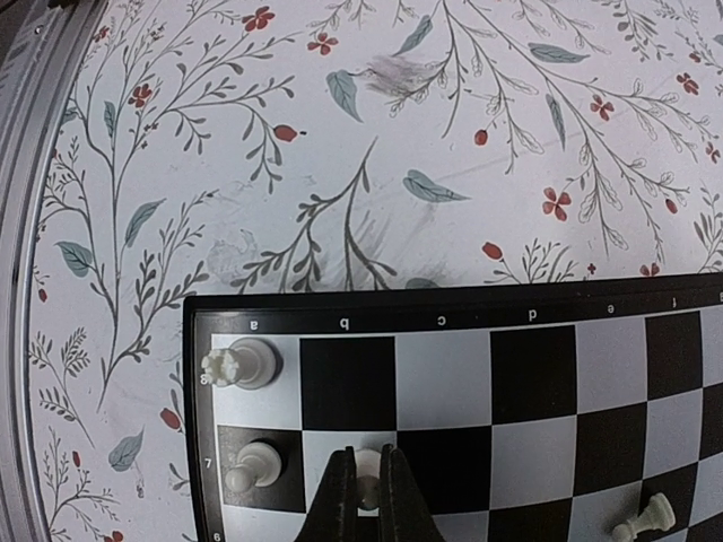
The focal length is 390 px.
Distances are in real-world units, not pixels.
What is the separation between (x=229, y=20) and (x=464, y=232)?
17.3cm

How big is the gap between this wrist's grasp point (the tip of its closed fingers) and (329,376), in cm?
3.6

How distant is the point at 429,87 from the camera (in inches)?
6.22

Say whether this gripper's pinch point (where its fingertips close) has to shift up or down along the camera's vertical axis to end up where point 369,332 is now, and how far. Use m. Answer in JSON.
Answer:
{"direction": "up", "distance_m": 0.031}

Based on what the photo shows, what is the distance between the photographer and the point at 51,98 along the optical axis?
0.184m

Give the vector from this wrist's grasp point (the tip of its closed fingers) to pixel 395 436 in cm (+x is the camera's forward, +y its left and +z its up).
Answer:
(2.4, -0.9, -0.2)

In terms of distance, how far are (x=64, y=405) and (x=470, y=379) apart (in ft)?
0.620

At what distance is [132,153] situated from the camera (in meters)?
0.166

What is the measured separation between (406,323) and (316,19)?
160mm

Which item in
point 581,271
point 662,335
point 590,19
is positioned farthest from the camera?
point 590,19

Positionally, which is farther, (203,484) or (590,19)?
(590,19)

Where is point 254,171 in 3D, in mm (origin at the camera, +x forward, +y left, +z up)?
(157, 46, 41)

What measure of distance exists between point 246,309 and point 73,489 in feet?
0.482

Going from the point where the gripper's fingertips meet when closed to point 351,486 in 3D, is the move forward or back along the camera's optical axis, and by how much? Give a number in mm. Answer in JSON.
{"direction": "back", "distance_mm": 18}

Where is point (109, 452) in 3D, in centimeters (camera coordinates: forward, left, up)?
(13.9, 11.9, -8.6)

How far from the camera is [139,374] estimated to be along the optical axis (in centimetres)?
14.4

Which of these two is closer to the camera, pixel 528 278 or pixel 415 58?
pixel 528 278

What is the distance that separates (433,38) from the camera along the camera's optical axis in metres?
0.163

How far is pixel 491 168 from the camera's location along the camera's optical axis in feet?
0.487

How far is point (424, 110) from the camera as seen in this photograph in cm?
15.6

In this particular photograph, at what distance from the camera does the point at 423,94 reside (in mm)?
157

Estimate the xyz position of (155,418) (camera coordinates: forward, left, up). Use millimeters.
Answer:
(140, 89, -64)

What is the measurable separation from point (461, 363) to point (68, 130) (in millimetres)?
245

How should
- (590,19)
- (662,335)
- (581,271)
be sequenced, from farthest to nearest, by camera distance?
1. (590,19)
2. (581,271)
3. (662,335)

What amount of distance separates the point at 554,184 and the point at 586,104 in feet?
0.168

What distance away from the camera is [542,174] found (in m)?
0.146

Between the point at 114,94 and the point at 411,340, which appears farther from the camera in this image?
the point at 114,94
